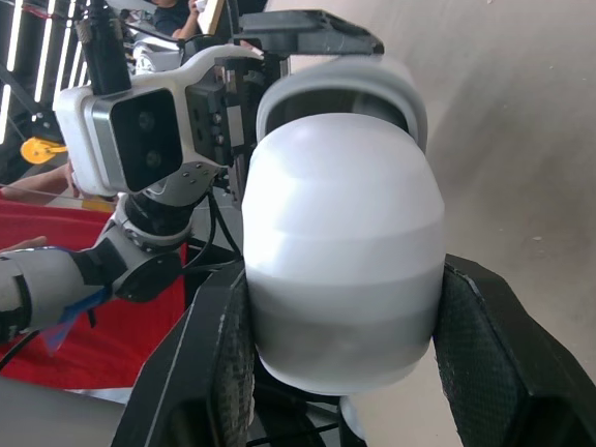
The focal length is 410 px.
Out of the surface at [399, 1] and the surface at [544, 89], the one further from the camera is the surface at [399, 1].
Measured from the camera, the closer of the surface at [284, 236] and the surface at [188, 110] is the surface at [284, 236].
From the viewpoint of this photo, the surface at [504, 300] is 0.07 meters away.
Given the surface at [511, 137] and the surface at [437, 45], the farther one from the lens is the surface at [437, 45].
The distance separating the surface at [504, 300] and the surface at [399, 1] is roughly 0.32 meters.
